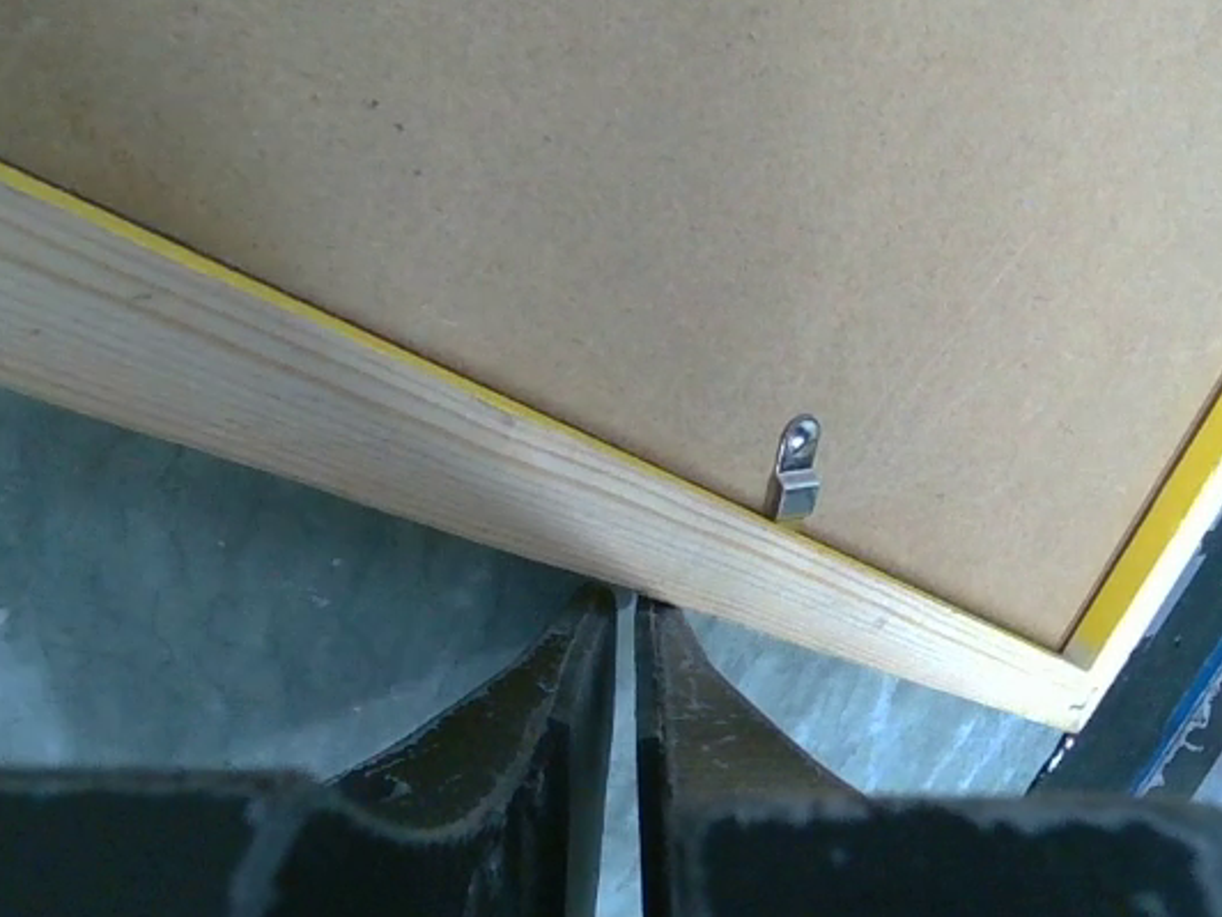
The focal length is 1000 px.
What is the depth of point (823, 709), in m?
0.202
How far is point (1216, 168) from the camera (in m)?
0.184
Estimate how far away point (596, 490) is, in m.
0.135
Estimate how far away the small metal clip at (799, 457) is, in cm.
17.6
